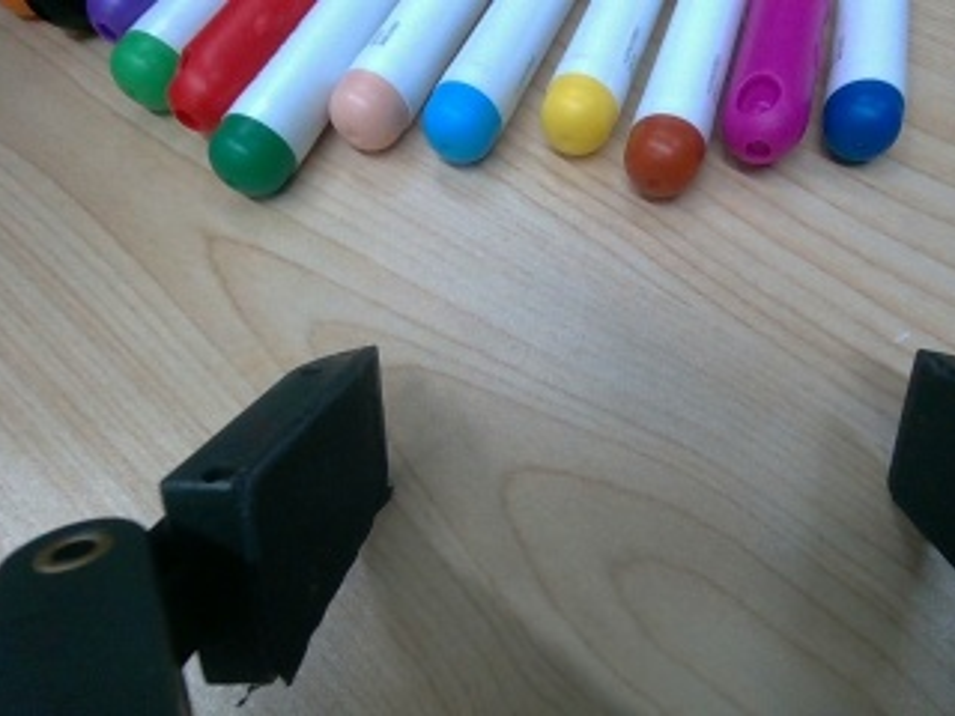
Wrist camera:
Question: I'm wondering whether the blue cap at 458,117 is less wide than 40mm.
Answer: yep

